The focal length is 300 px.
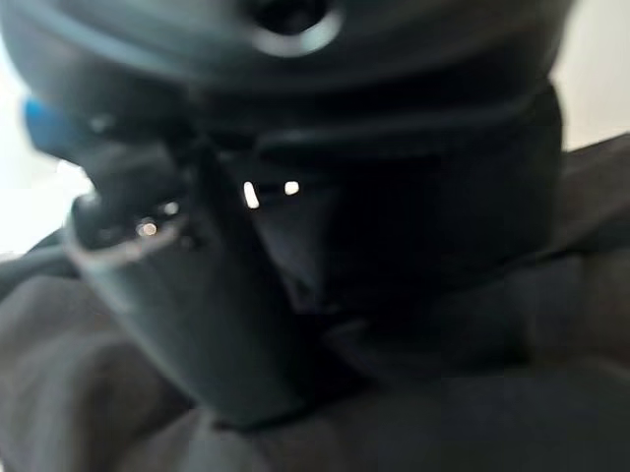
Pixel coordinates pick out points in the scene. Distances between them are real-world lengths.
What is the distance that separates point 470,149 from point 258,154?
0.052m

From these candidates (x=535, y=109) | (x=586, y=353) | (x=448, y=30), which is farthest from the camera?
(x=586, y=353)

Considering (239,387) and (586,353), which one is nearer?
(239,387)

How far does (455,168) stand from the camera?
0.080 metres

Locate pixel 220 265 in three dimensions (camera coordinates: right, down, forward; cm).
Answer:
(-1.9, 0.4, 6.1)

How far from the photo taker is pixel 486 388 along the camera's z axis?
0.081 meters

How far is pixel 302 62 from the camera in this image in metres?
0.049

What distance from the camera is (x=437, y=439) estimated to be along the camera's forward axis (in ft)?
0.243

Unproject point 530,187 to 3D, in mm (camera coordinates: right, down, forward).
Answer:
(62, -17, 85)

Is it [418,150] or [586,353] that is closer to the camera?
[418,150]

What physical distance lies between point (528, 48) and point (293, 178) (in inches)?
2.01

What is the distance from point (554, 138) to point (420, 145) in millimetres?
40

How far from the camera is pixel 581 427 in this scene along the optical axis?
69 millimetres

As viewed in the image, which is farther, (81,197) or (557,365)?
(557,365)

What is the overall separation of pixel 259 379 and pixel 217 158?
5.4 cm

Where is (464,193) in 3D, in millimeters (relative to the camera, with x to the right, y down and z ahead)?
(43, -15, 85)

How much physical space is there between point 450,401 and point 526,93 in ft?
0.246

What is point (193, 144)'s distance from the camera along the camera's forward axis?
0.199 feet

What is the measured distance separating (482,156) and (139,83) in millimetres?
80

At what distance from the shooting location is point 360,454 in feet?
0.243

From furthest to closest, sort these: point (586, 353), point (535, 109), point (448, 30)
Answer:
point (586, 353)
point (535, 109)
point (448, 30)

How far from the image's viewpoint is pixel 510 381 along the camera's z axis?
0.083 metres

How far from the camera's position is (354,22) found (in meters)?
0.045
